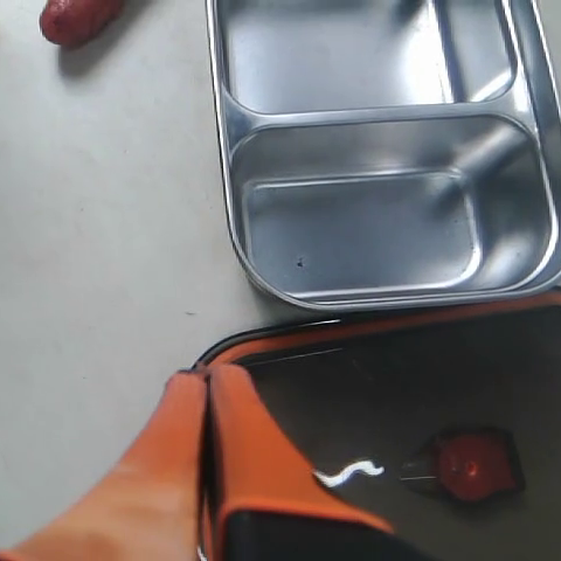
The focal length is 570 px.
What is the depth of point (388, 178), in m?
0.314
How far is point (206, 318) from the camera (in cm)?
29.3
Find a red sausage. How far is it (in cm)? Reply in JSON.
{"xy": [69, 22], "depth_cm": 31.2}
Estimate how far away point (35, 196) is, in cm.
30.6
